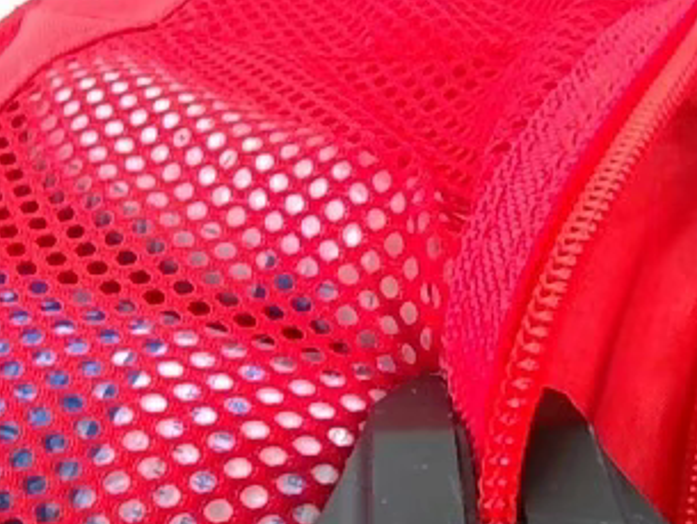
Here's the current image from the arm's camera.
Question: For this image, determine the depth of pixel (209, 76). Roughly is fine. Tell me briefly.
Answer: Maybe 14 cm.

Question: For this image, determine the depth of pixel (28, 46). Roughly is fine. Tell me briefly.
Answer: Maybe 15 cm.

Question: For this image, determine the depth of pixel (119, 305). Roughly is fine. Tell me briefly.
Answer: Maybe 11 cm.

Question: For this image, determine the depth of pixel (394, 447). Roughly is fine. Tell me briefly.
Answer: Maybe 7 cm.

